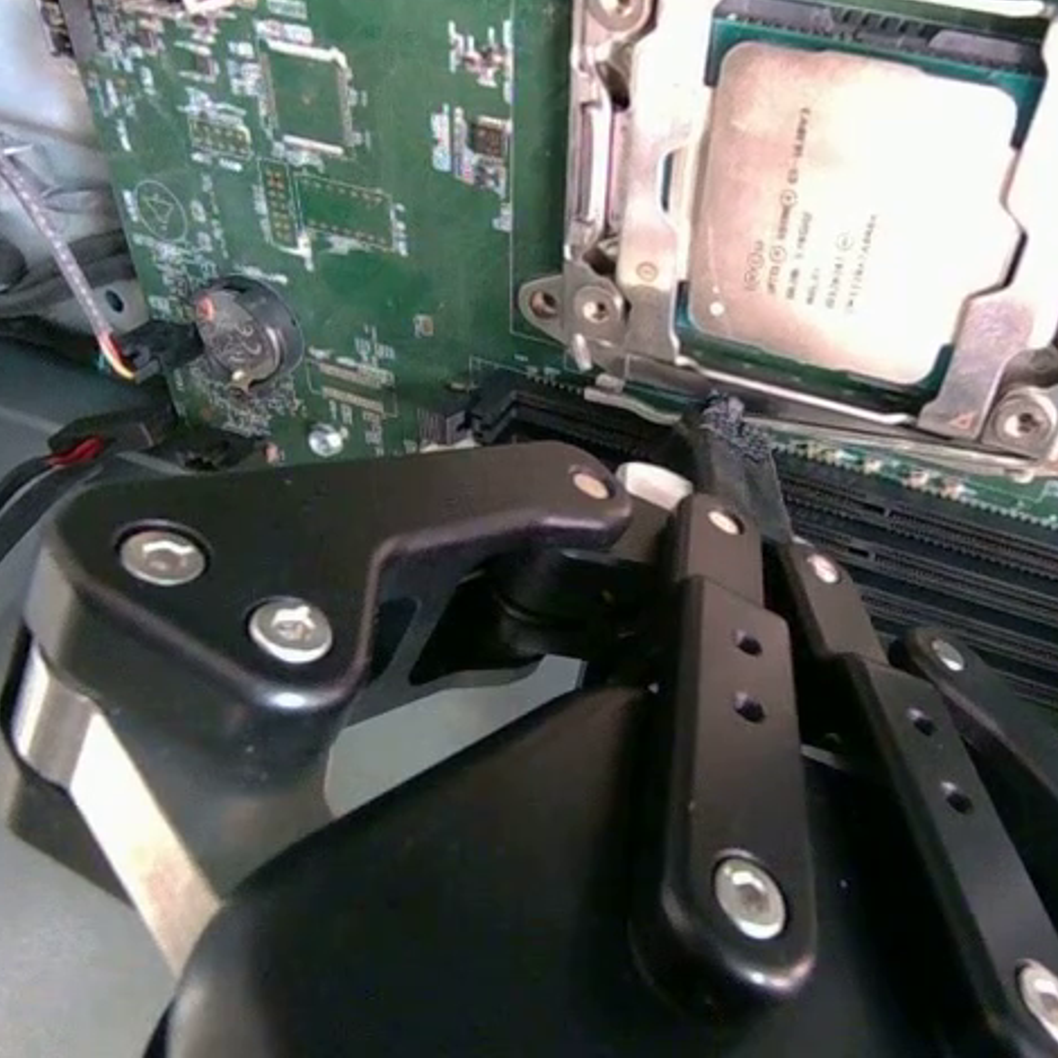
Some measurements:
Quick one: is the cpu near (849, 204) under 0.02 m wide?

no

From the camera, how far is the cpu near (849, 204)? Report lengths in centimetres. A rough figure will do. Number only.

12

